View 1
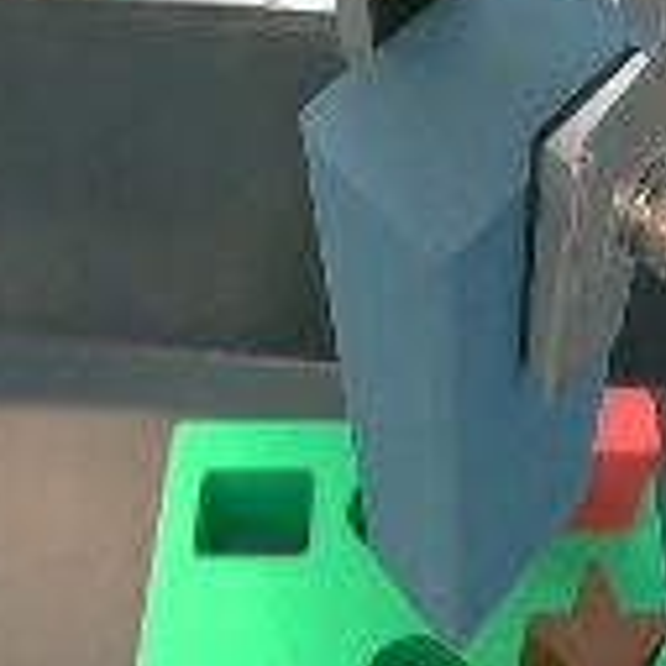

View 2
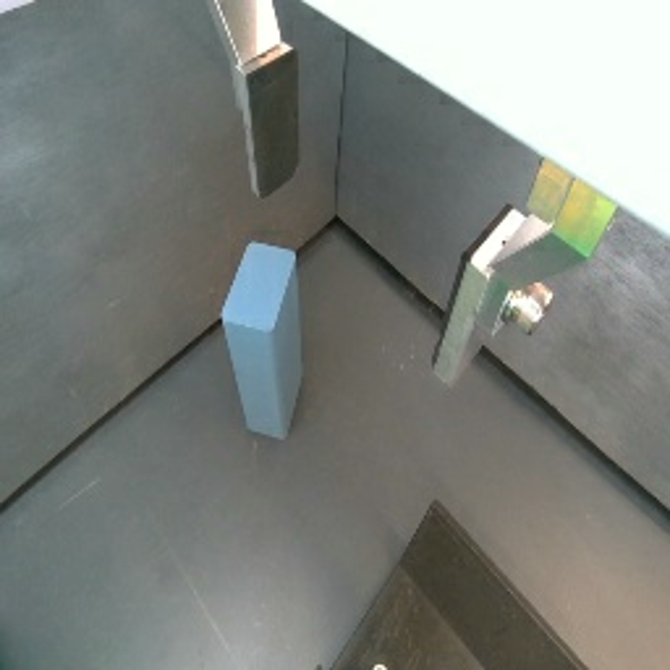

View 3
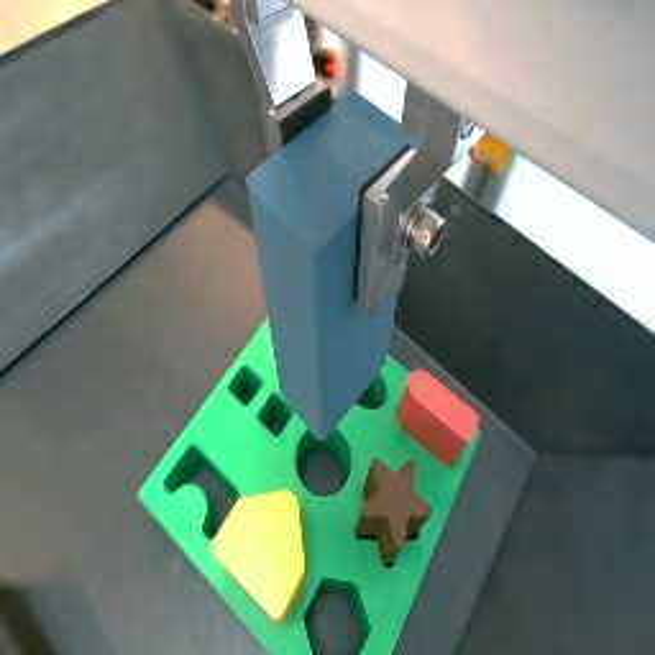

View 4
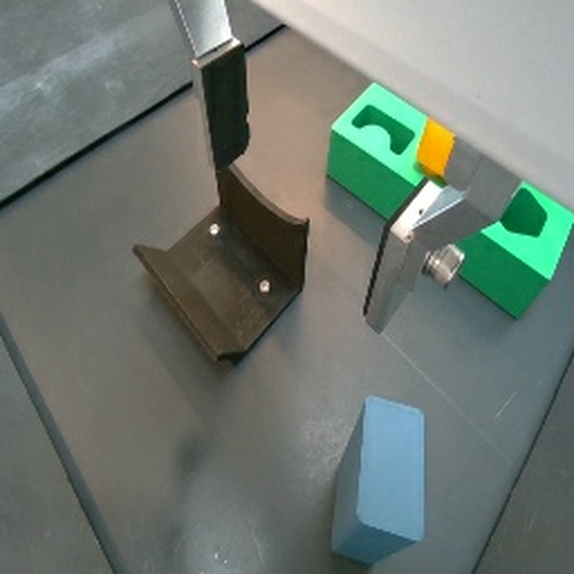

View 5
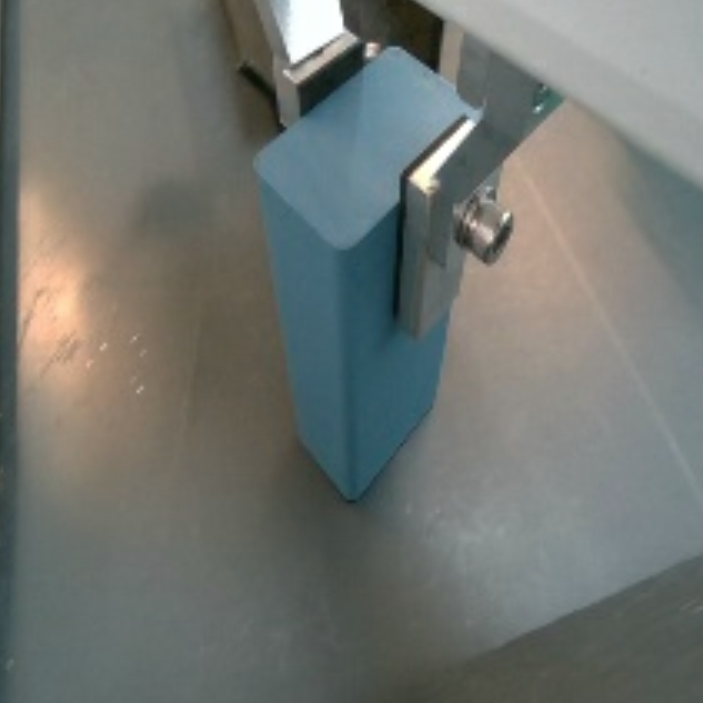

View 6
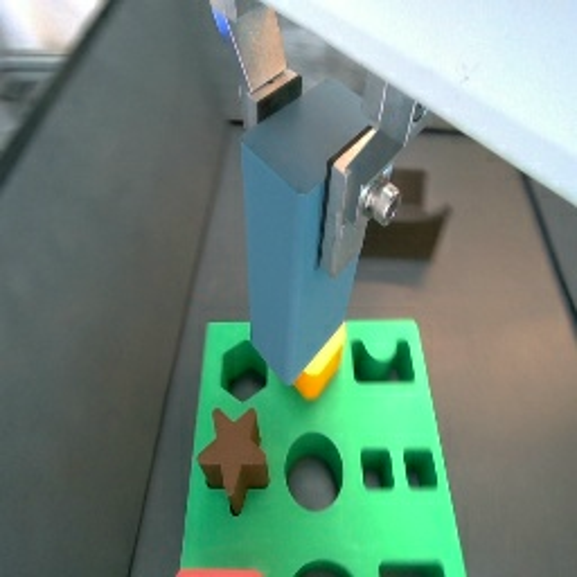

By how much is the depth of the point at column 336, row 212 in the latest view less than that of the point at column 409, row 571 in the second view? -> 13.6 cm
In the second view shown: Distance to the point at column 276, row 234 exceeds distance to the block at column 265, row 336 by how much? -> roughly 14.6 cm
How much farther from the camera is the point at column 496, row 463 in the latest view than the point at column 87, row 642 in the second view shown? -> 11.8 cm
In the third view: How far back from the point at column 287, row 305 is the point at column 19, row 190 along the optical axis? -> roughly 29.7 cm
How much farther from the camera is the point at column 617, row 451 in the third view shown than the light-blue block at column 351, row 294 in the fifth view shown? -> 24.9 cm
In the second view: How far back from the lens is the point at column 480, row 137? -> roughly 33.6 cm
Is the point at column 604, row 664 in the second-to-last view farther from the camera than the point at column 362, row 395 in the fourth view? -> no
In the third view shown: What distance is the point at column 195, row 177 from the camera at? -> roughly 56.4 cm
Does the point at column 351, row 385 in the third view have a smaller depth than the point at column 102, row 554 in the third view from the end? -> yes
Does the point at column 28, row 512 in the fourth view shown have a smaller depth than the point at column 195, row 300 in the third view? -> yes
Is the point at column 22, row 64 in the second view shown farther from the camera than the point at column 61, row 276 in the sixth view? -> no
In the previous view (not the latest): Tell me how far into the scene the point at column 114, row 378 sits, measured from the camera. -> roughly 21.1 cm
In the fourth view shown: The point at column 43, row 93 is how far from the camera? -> roughly 40.3 cm
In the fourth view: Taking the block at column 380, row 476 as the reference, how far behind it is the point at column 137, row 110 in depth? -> roughly 27.4 cm
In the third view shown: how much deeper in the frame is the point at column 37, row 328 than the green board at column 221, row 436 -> roughly 8.3 cm
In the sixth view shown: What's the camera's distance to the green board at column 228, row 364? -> roughly 38.9 cm
